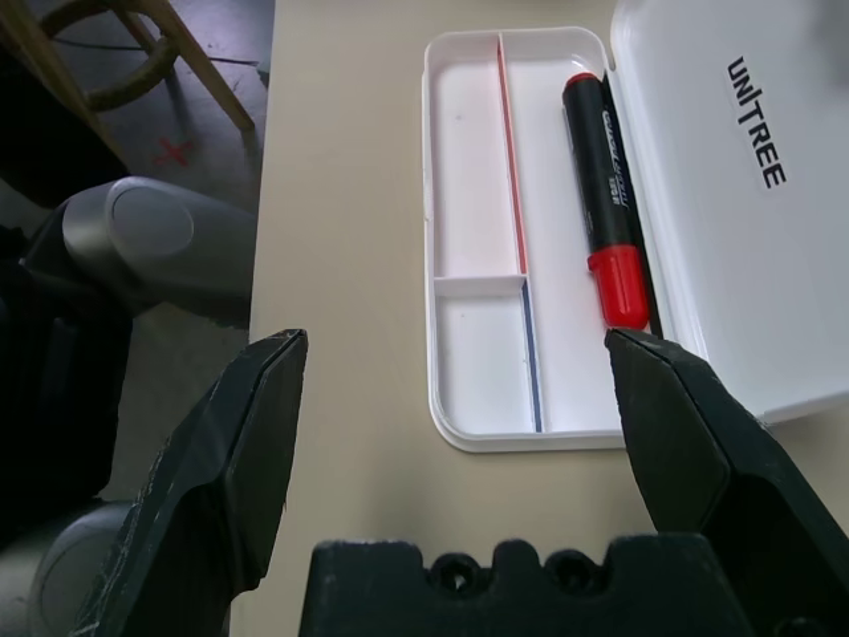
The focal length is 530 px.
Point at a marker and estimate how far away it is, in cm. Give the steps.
Position in the image: (614, 262)
Edges: (584, 205), (627, 198)
Size in pixels = sqrt((627 - 584)**2 + (205 - 198)**2) = 44 px
Real size ~ 1.7 cm
Depth = focal length * real size / size in pixels = 530 * 1.7 / 44 = 20.5 cm
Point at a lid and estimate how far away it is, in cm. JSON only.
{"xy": [732, 89], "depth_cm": 18.1}
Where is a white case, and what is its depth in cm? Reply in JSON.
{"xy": [747, 255], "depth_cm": 16.8}
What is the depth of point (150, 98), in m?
1.289
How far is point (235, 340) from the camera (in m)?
0.998
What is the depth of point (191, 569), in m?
0.074
